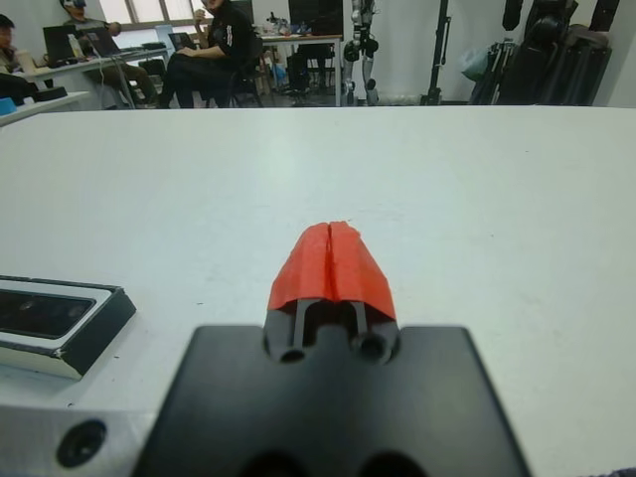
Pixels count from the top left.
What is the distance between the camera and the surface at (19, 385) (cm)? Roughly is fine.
about 15 cm
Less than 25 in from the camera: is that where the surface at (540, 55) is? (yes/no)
no
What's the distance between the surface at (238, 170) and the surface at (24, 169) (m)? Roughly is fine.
about 0.34 m
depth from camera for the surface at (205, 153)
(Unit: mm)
about 439 mm
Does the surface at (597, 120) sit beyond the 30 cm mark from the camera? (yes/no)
yes
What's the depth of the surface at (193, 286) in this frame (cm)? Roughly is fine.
about 20 cm
